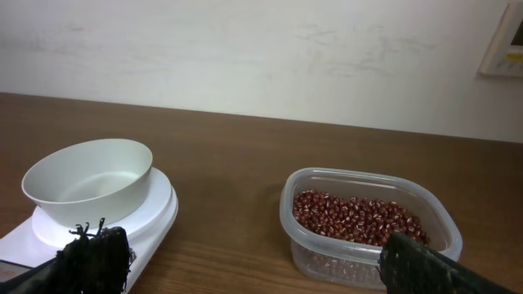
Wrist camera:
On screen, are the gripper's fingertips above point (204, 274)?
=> Yes.
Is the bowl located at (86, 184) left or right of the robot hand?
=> Left, no doubt.
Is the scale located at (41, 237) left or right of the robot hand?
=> Left, no doubt.
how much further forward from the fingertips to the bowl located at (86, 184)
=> About 199 millimetres along the axis.
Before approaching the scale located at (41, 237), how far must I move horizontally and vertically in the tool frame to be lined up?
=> Go 218 millimetres left and 119 millimetres down.
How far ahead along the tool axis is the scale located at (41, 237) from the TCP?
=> Approximately 127 millimetres.
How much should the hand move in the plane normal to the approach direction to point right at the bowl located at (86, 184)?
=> Move the gripper 212 millimetres left and 103 millimetres down.
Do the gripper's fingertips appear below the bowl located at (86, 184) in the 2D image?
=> Yes.
